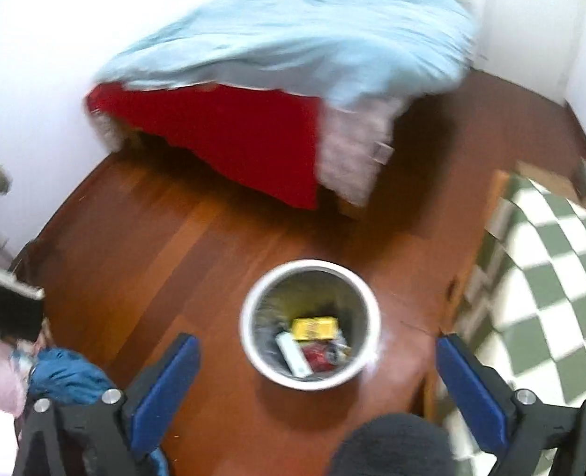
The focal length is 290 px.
Relative to the camera, is the surface at (440, 113) nearer than the surface at (163, 282)? No
Depth check: is the surface at (192, 19) in front of the surface at (327, 268) from the camera's point of view? No
What is the depth value of the surface at (358, 157) (cm)? Leave out the unit. 66.1
Please report the distance between the lens and the surface at (269, 426). Give it in cm. Leave out the unit. 61.9
I'd like the distance from the camera to the surface at (178, 189). Give it in cm. Leave out the unit. 118.8
I'd like to know the distance between the surface at (440, 113) and the surface at (192, 19). Give it in cm. Leave out the unit. 150.8
I'm wondering how far the surface at (163, 282) is from the surface at (327, 268). Give it in cm. Leave out the unit. 64.0
